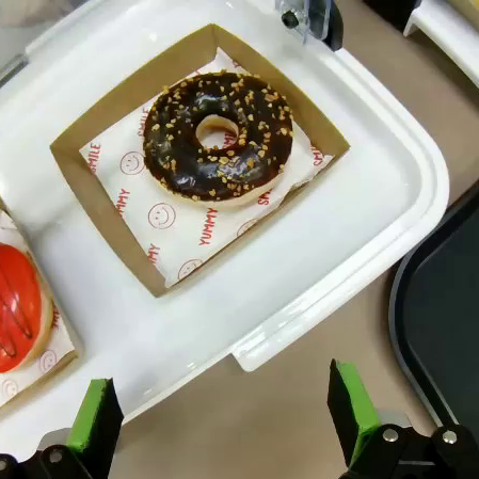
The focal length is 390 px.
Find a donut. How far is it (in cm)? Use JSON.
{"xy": [236, 104], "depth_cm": 21.7}
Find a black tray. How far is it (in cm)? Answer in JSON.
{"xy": [461, 290], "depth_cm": 21.0}
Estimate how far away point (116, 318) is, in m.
0.248
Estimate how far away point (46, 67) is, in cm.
28.5
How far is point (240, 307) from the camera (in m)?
0.231
